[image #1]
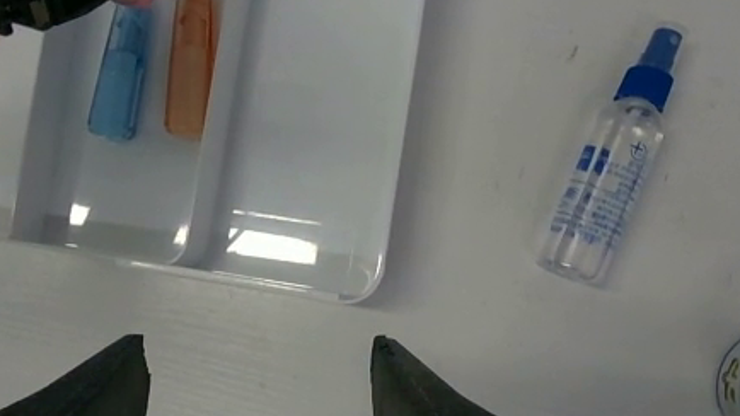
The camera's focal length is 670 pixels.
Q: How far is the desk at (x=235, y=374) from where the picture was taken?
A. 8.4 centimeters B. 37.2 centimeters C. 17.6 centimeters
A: B. 37.2 centimeters
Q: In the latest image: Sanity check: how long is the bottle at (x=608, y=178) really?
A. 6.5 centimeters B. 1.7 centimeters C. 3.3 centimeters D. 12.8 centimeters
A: D. 12.8 centimeters
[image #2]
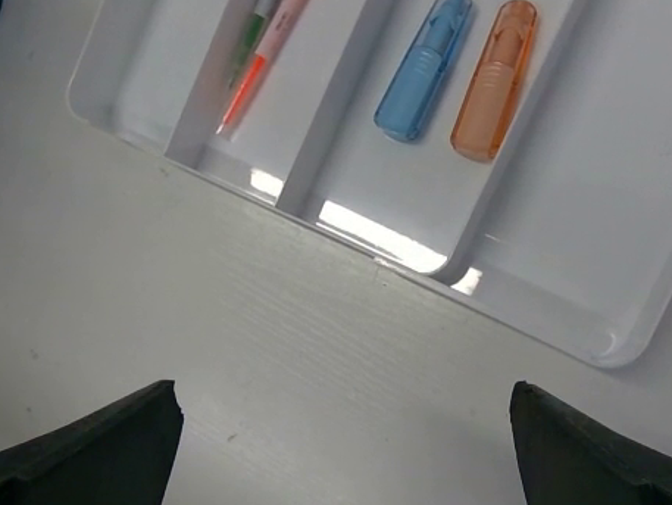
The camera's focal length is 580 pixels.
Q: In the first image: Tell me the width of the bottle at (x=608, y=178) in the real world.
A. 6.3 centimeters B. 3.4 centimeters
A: B. 3.4 centimeters
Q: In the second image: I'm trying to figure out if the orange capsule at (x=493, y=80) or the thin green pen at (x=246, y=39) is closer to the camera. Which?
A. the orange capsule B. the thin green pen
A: A. the orange capsule
